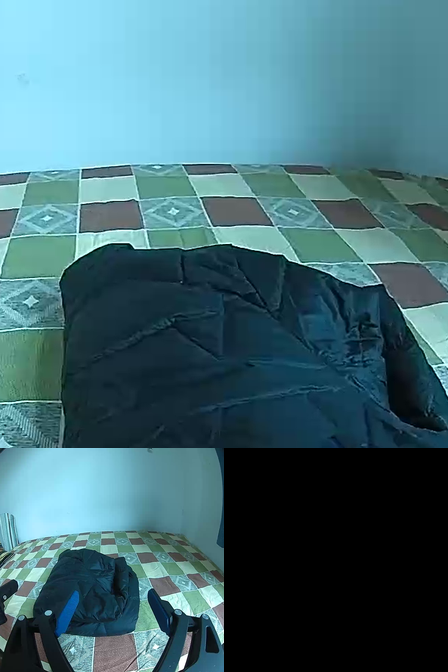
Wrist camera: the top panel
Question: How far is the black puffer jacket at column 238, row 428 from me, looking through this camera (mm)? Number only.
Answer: 227

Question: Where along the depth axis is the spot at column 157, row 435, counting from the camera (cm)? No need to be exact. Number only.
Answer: 23

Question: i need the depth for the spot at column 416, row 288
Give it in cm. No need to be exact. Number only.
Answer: 59

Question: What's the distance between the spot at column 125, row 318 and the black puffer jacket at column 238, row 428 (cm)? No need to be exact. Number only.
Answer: 15

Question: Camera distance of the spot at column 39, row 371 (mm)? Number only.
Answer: 401

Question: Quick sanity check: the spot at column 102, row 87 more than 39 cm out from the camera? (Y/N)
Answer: Y.

